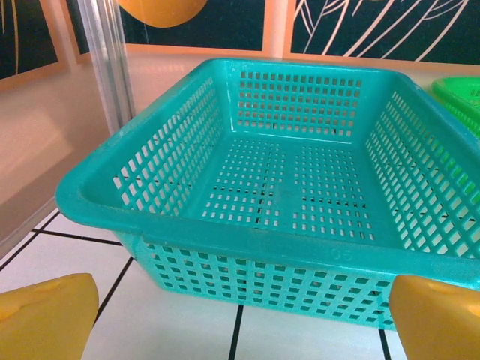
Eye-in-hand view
Question: What's the camera depth reading for the surface at column 444, row 217?
Answer: 21.8 cm

Question: Which is more close to camera, the surface at column 421, row 158 or the surface at column 288, row 111?
Answer: The surface at column 421, row 158

Question: What is the depth value of the surface at column 376, row 146?
Answer: 36.6 cm

Question: Quick one: the surface at column 84, row 130 or the surface at column 154, row 187, which is farther out from the camera?
Answer: The surface at column 84, row 130

